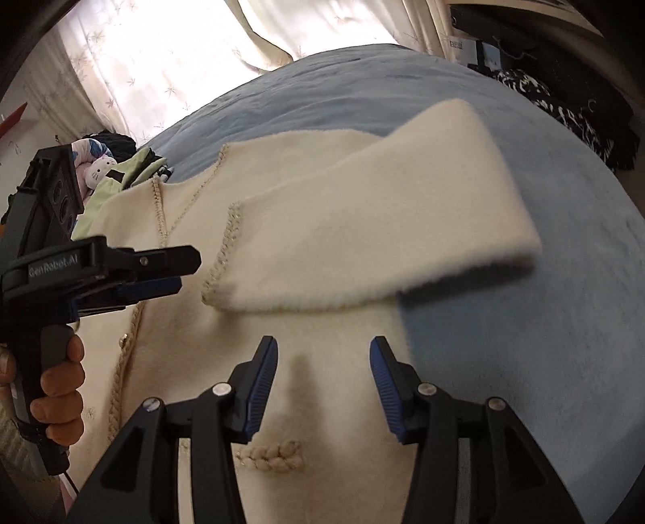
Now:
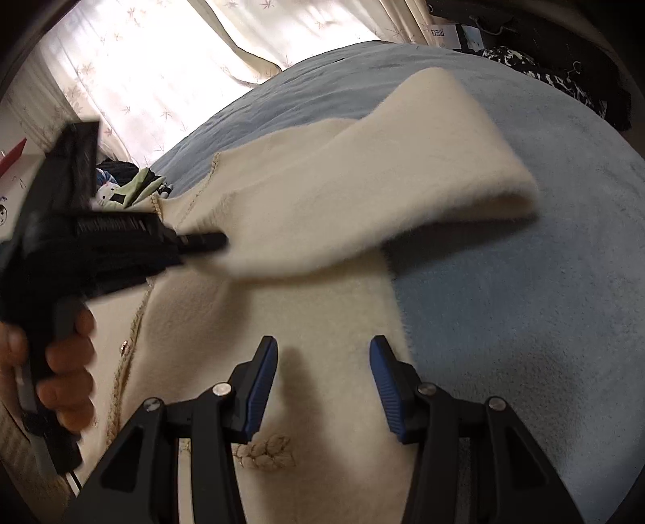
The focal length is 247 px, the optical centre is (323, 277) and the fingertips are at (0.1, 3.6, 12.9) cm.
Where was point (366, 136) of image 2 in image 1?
[386, 163]
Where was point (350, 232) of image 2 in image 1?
[366, 267]
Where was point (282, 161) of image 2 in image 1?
[296, 167]
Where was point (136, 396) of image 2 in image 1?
[139, 393]
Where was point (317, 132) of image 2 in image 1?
[333, 142]
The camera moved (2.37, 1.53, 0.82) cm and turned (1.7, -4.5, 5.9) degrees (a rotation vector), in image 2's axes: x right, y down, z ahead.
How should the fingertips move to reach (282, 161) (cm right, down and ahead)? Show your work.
In image 1: (296, 167)
Lens distortion: small
With the camera's turn undone = (296, 167) rotated by (-1.7, 4.5, -5.9) degrees = (305, 179)
Shift in x = 305 − 282 = 23 px
Pixels from centre = 305 − 323 = -18 px
Depth = (focal length × move right − pixels from centre × move ahead) / shift = (247 × 2.37 − (-18) × 0.82) / 23 = (585.39 − (-14.76)) / 23 = 600.15 / 23 = 26.1 cm
Right of the camera ≈ -4.7 cm
Down from the camera ≈ -13.5 cm
From the fingertips = (right, down, depth) − fingertips = (-4.7, -13.5, 26.1) − (0.1, 3.6, 12.9) = (-4.8, -17.1, 13.2) cm
Between the fingers? no
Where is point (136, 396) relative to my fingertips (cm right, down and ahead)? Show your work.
In image 1: (139, 393)
Lens distortion: too large to triangulate
Depth ≈ 15.4 cm
Right of the camera ≈ -16.7 cm
Down from the camera ≈ 10.5 cm
From the fingertips = (right, down, depth) − fingertips = (-16.7, 10.5, 15.4) − (0.1, 3.6, 12.9) = (-16.8, 6.9, 2.5) cm
Between the fingers? no
